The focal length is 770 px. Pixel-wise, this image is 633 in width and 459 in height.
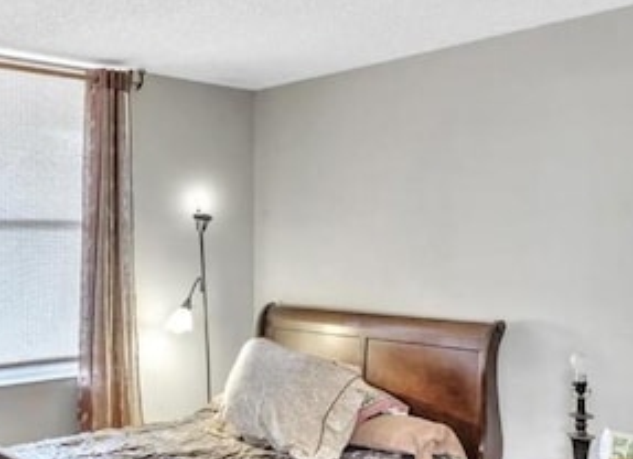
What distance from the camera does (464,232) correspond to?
12.2 ft

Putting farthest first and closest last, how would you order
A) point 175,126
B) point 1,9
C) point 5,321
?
point 175,126, point 5,321, point 1,9

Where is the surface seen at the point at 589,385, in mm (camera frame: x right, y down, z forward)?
(1087, 638, 3266)

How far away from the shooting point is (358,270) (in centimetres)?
412

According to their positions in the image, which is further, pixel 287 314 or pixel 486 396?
pixel 287 314

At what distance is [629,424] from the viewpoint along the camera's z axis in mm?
3168

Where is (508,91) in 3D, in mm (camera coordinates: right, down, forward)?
(818, -592, 3606)

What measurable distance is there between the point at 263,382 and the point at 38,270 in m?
1.25

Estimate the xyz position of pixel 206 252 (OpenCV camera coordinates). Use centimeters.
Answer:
(-65, 14, 442)

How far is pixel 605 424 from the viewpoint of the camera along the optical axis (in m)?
3.22

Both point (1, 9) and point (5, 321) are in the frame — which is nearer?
point (1, 9)

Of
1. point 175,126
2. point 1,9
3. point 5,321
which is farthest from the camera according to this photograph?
point 175,126

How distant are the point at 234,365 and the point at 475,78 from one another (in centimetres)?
187

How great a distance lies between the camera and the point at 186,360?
4296 mm

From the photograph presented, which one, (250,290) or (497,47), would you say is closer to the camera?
(497,47)

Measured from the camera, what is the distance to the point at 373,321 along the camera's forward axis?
3905 mm

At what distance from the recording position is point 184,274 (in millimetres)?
4292

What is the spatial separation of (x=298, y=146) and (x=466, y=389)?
1703 mm

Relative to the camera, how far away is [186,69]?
13.5 ft

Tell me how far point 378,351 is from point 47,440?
5.53 ft

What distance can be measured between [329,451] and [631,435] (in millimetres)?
1141

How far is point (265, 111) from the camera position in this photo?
4.67 m

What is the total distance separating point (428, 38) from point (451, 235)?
0.90m
